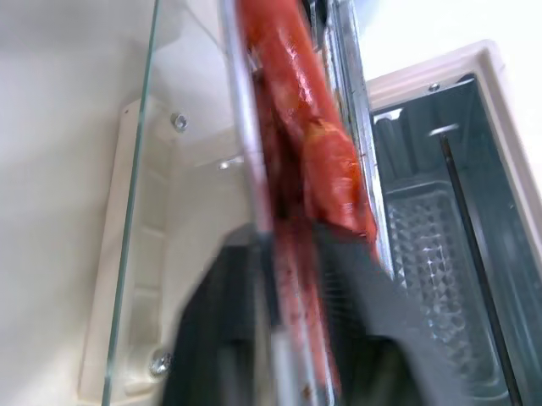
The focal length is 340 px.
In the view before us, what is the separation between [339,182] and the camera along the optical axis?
0.286ft

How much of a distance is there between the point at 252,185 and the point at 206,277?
1.16 inches

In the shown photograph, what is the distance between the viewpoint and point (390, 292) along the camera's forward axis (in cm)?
6.6

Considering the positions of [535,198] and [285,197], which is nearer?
[285,197]

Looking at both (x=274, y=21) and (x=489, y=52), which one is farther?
(x=489, y=52)

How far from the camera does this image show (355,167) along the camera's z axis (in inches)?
3.57

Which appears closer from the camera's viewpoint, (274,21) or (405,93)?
(274,21)

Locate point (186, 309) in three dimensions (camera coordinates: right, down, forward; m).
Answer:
(-0.017, 0.023, 0.071)

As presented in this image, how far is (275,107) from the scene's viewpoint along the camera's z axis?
94 mm

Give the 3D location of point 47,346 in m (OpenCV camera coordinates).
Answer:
(-0.082, 0.054, 0.124)

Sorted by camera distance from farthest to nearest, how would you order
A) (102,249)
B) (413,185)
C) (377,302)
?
(413,185), (102,249), (377,302)

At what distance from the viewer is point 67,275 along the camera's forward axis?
0.437ft

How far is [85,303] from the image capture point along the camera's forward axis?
0.137 metres

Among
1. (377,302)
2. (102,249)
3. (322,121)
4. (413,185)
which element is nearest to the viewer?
(377,302)

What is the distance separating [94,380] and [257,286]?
101 millimetres

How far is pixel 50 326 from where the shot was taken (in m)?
0.125

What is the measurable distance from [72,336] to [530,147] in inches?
10.12

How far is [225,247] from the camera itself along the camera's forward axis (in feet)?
0.278

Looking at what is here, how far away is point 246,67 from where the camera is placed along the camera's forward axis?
9.8 centimetres

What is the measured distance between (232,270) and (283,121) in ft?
0.145

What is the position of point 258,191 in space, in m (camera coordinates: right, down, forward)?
(-0.002, -0.003, 0.092)

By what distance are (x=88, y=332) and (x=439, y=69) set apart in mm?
270

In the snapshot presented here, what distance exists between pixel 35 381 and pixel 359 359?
0.121 metres
